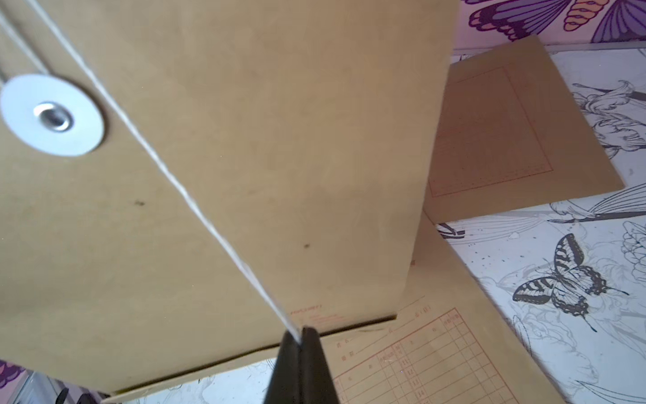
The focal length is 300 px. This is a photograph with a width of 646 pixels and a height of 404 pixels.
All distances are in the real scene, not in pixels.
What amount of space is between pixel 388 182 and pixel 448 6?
64 mm

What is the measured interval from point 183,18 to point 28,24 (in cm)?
3.5

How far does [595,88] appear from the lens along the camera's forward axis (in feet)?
1.310

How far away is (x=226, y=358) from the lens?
0.793 feet

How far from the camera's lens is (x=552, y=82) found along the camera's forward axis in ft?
1.363

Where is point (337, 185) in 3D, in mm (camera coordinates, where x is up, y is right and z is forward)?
(6, 5, 121)

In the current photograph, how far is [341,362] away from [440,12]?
39.5 centimetres

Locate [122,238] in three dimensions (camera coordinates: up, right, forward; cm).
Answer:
(-1.3, -7.8, 11.3)

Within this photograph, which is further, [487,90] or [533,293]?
[487,90]

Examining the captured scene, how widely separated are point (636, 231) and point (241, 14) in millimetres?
436

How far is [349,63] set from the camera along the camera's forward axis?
8.5 cm

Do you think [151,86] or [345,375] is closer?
[151,86]

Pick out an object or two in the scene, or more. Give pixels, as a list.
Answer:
- white string (179, 185)

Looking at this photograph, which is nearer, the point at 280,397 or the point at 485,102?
the point at 280,397

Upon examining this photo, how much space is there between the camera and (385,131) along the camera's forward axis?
108 millimetres

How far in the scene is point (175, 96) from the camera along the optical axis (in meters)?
0.080

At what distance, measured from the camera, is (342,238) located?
0.150 metres

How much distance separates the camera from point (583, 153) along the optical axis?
0.376m
